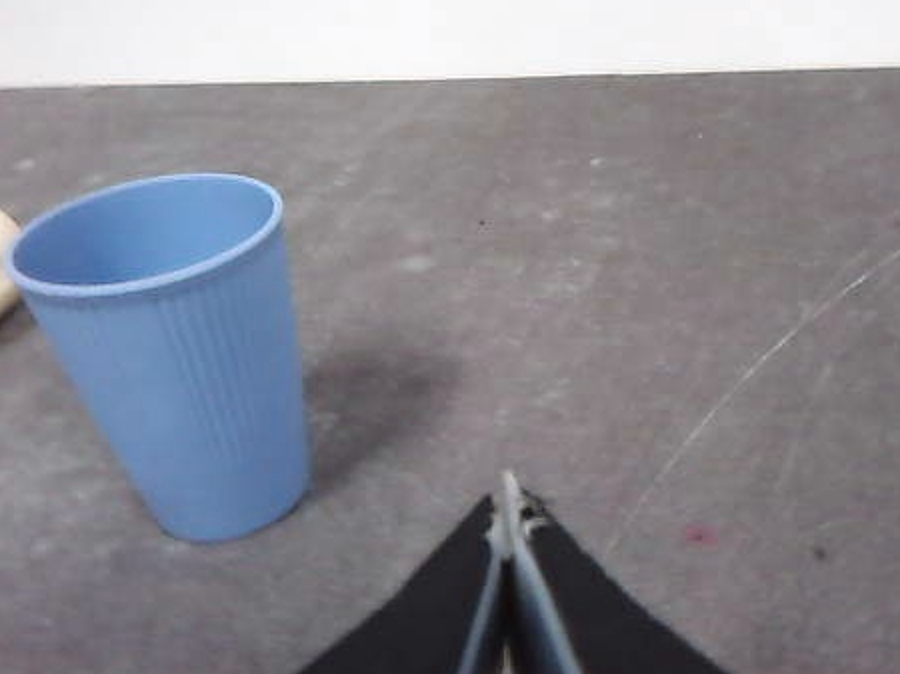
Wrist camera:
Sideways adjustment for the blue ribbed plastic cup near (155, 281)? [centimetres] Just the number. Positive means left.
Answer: +9.8
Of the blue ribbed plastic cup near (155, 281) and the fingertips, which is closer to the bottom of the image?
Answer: the fingertips
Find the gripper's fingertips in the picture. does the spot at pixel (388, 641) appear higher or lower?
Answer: lower
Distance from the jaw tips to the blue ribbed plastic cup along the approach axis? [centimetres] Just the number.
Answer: 12.4
